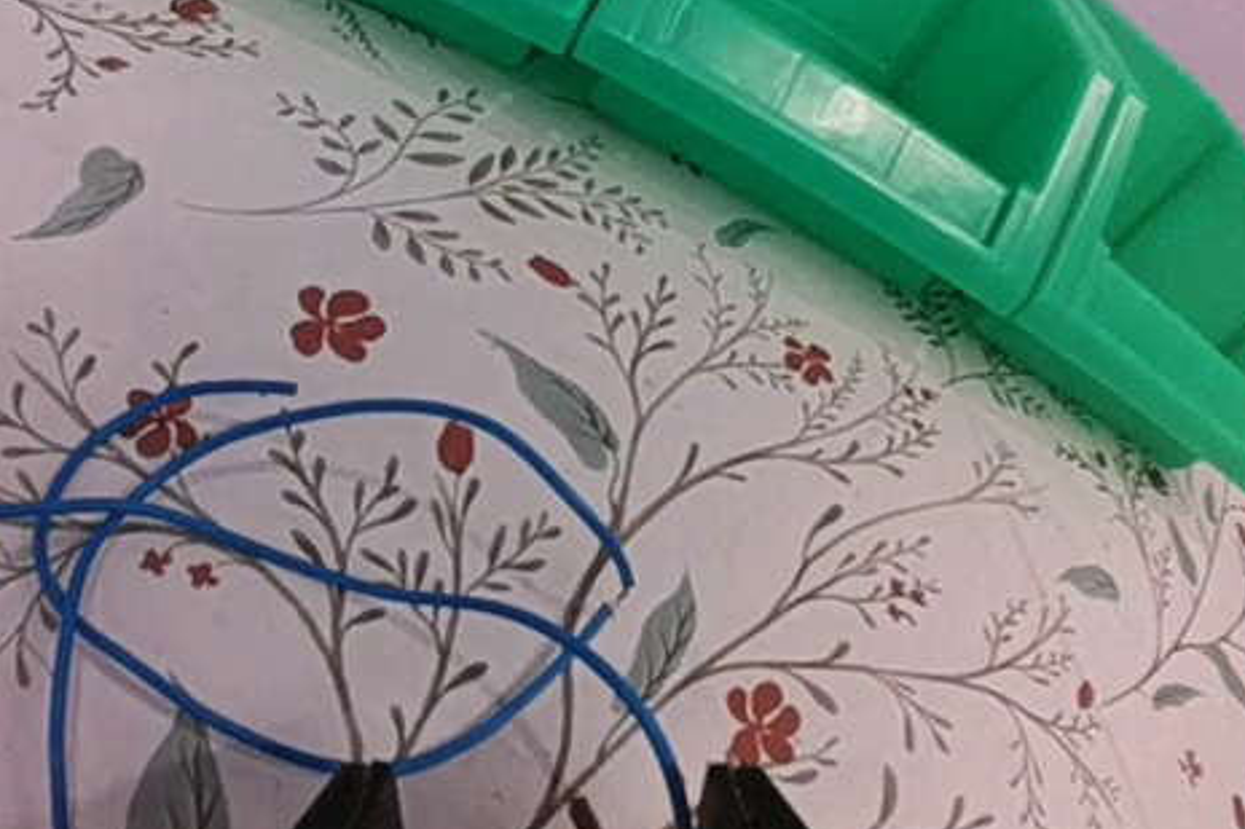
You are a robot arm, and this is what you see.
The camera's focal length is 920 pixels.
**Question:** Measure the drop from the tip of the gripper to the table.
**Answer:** 2.0cm.

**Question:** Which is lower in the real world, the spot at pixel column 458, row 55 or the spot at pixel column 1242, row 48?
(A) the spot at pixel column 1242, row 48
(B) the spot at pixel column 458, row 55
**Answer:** B

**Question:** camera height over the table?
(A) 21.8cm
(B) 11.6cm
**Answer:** B

